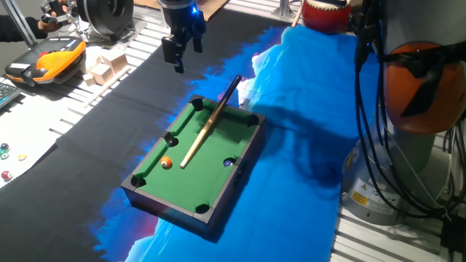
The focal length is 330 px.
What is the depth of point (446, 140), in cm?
49.5
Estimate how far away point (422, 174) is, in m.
0.645
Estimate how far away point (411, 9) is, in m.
0.448
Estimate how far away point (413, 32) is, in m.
0.456
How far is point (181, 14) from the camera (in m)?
0.696
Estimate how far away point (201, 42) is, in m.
0.831
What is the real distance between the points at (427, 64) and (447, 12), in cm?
6.9
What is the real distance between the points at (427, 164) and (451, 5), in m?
0.326
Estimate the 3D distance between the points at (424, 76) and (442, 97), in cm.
3.8
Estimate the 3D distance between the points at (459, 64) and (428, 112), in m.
0.073
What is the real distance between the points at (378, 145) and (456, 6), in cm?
30.7
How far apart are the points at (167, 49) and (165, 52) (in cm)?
1.0
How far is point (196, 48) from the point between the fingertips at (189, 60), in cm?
4.4
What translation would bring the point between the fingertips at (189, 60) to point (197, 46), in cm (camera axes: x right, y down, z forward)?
1.8, -3.9, 1.3
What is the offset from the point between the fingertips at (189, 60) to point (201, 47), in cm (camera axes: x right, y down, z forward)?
2.8, -3.5, 1.1
